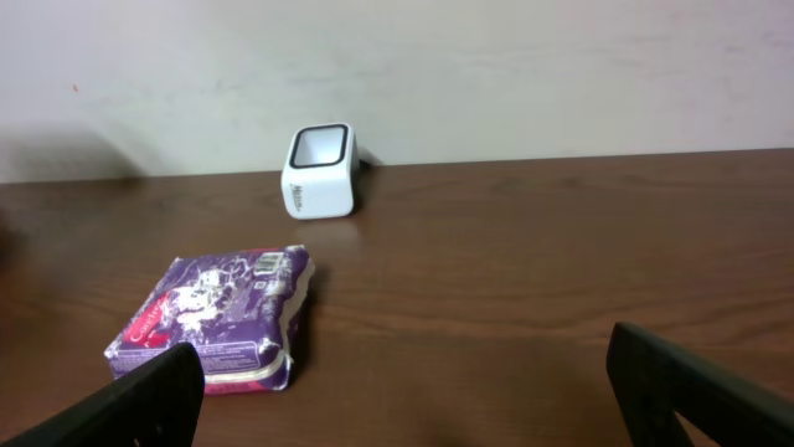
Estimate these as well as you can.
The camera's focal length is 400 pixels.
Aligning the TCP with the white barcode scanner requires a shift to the left.
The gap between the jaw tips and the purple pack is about two hundred forty-two millimetres.
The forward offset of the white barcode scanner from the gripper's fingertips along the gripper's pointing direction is four hundred six millimetres.
